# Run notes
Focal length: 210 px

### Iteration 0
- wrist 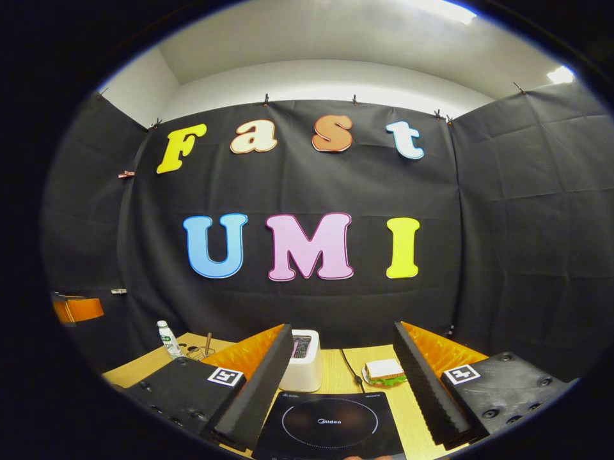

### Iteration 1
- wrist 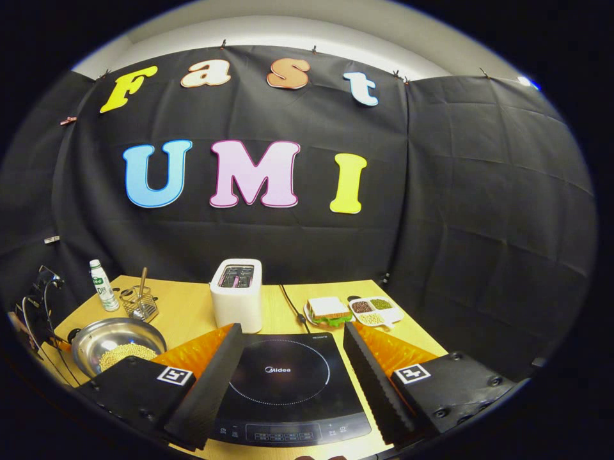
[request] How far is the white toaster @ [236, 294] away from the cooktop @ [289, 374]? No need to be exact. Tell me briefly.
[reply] ~233 millimetres
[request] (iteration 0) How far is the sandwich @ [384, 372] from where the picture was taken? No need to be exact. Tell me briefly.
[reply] Roughly 421 millimetres from the viewpoint.
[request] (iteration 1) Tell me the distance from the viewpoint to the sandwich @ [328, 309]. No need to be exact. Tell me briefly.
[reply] The sandwich @ [328, 309] sits about 547 millimetres away.
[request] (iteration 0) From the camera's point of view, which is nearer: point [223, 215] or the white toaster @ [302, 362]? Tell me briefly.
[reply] That's the white toaster @ [302, 362].
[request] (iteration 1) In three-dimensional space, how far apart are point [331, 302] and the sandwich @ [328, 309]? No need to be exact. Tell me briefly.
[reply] Best guess: 50 millimetres.
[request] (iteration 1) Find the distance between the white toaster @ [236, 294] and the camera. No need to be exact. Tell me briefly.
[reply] Roughly 427 millimetres.
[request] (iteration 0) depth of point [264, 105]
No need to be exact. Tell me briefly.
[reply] Estimated at 918 millimetres.
